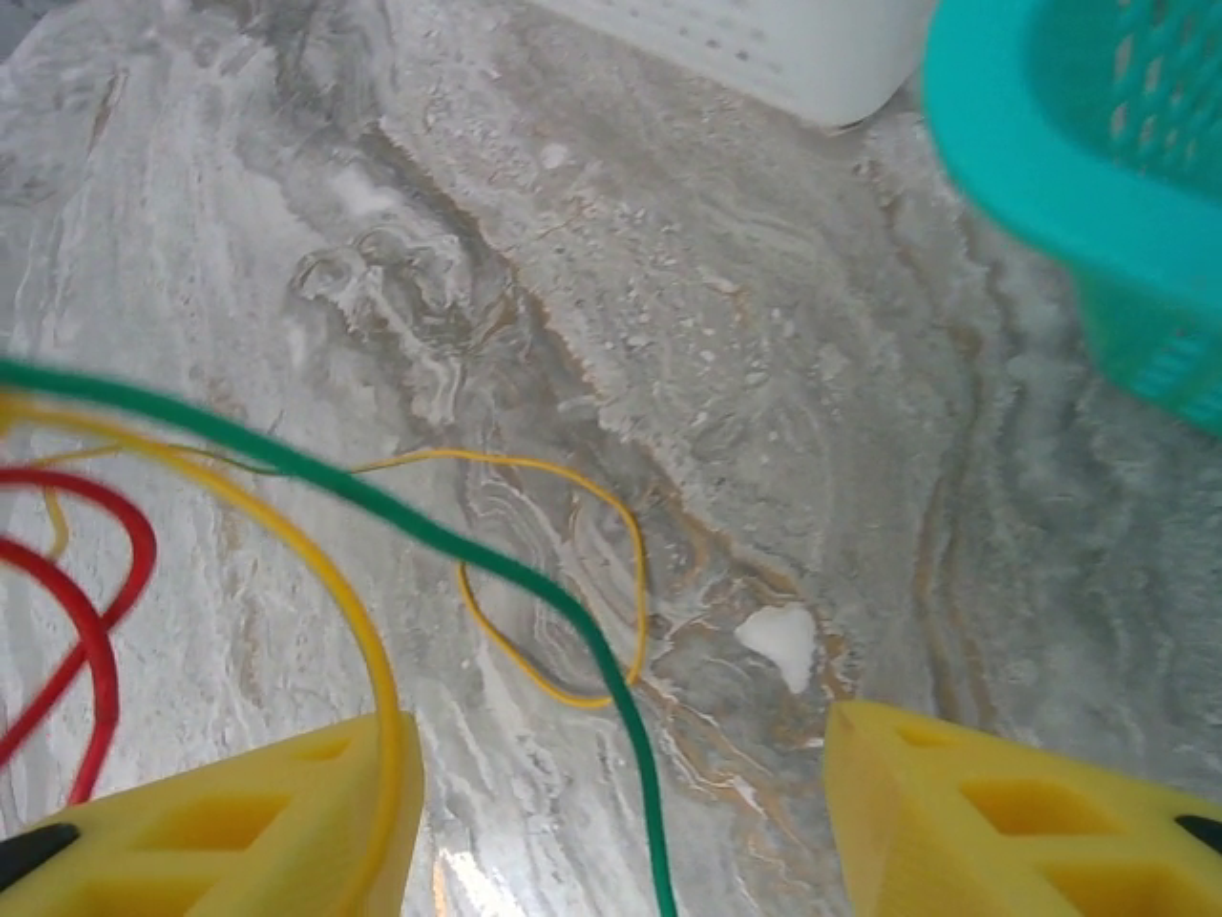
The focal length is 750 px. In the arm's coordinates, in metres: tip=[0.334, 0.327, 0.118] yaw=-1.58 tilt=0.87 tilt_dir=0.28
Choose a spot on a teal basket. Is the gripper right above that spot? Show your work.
Teal basket: pixel (1028, 119)
Going straight down, the gripper lands at: (751, 745)
Offset right in the image ≈ 0.059 m
Offset up in the image ≈ 0.073 m
Image right, in the arm's axes = (cos(yaw), sin(yaw)) = (cos(-1.58), sin(-1.58)) = (-0.009, -1.000)
Image up, in the arm's axes = (-sin(yaw), cos(yaw)) = (1.000, -0.009)
Move = offset right · image right + offset up · image up = 0.059 · (-0.009, -1.000) + 0.073 · (1.000, -0.009) = (0.072, -0.060) m
Goal = tip + move = (0.334, 0.327) + (0.072, -0.060) = (0.406, 0.267) m
Distance to move = √(0.072² + (-0.060)²) = 0.094 m
Lined up (within 0.02 m)? 0.094 ≥ 0.02, so no
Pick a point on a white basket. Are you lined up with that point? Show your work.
White basket: pixel (825, 62)
Going straight down, the gripper lands at: (751, 745)
Offset right in the image ≈ 0.040 m
Offset up in the image ≈ 0.151 m
Image right, in the arm's axes = (cos(yaw), sin(yaw)) = (cos(-1.58), sin(-1.58)) = (-0.009, -1.000)
Image up, in the arm's axes = (-sin(yaw), cos(yaw)) = (1.000, -0.009)
Move = offset right · image right + offset up · image up = 0.040 · (-0.009, -1.000) + 0.151 · (1.000, -0.009) = (0.151, -0.041) m
Goal = tip + move = (0.334, 0.327) + (0.151, -0.041) = (0.485, 0.286) m
Distance to move = √(0.151² + (-0.041)²) = 0.156 m
Lined up (within 0.02 m)? 0.156 ≥ 0.02, so no
